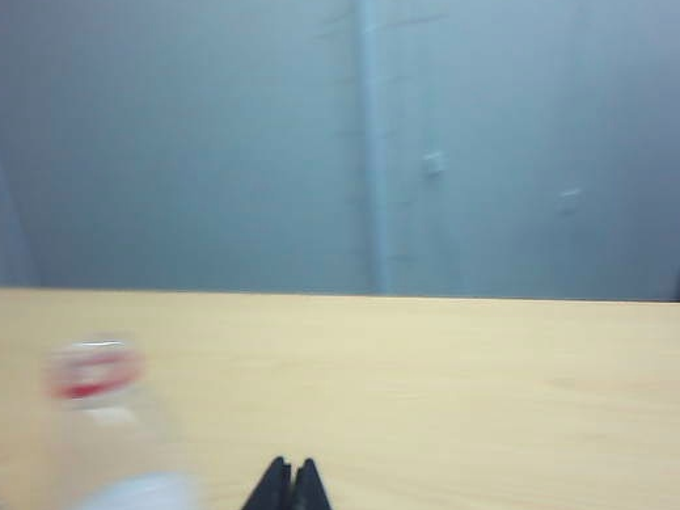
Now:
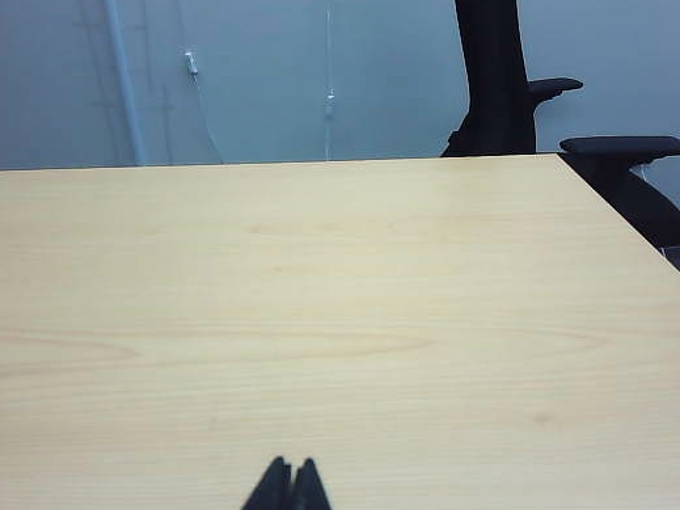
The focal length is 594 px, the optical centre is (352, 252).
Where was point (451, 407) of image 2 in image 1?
out of view
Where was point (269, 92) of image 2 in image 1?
[505, 189]
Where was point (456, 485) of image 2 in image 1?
out of view
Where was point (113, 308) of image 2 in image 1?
[460, 458]
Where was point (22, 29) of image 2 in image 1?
[294, 138]
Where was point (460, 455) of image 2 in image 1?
out of view
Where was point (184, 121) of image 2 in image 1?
[422, 215]
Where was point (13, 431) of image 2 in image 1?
out of view
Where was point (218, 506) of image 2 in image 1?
out of view
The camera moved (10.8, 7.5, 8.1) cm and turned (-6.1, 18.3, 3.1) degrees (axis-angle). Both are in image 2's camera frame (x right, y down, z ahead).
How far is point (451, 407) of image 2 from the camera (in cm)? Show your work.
Same point in image 1: out of view, so can't triangulate
Estimated depth ≈ 33.4 cm
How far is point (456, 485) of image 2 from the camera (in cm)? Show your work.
Same point in image 1: out of view, so can't triangulate
Estimated depth ≈ 28.5 cm
